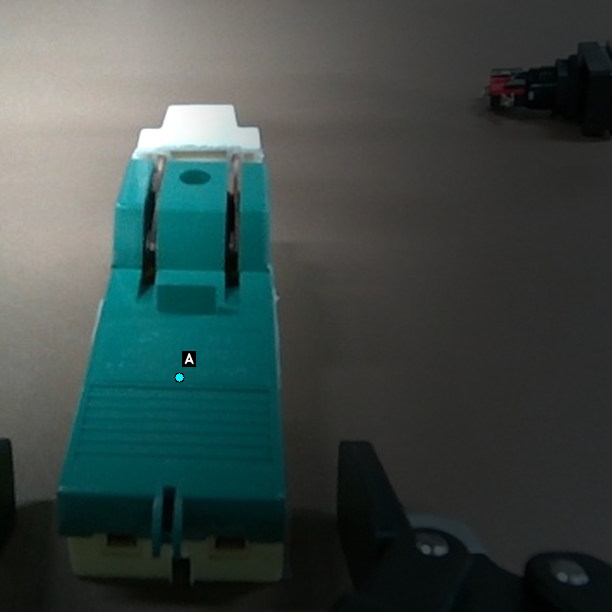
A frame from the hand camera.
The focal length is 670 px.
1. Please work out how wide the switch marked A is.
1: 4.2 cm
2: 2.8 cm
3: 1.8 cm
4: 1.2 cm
1: 4.2 cm
